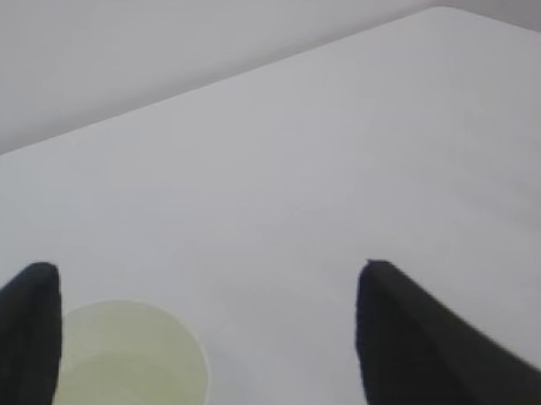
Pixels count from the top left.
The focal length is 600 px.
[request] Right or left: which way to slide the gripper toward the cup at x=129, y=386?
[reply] Left.
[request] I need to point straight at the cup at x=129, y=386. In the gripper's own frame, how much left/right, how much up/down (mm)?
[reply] Go 36 millimetres to the left and 133 millimetres down.
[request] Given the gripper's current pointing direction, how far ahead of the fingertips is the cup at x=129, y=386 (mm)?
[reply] Estimated 123 millimetres.
